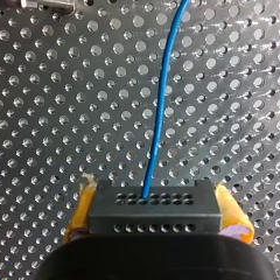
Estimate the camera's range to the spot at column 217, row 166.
13.1 inches

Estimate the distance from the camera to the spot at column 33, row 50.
12.5 inches

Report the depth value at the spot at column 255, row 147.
12.8 inches

